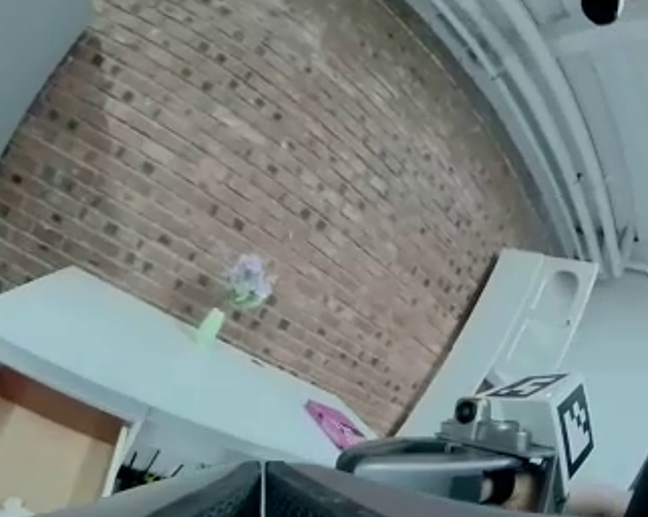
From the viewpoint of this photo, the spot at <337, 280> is 4ft away.
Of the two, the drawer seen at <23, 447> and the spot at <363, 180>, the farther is the spot at <363, 180>.
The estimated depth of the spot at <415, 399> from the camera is 6ft.
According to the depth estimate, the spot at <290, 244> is 4ft from the camera.
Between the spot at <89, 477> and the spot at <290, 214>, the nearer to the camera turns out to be the spot at <89, 477>.
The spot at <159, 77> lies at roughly 3ft from the camera.
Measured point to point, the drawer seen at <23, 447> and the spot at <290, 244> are 4ft apart.
